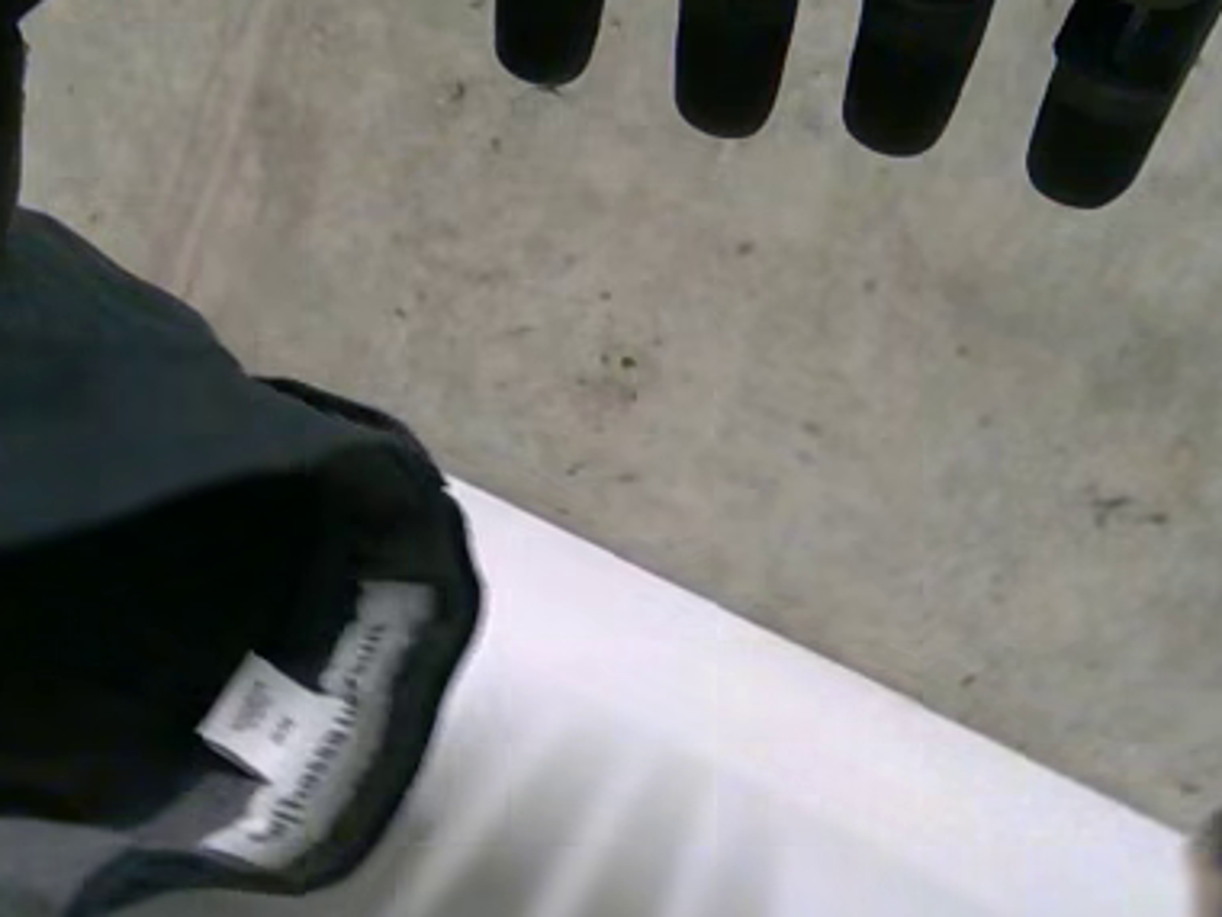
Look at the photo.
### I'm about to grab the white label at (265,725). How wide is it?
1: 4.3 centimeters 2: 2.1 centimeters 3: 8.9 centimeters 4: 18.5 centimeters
2

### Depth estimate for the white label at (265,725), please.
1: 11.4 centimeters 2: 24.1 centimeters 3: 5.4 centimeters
2

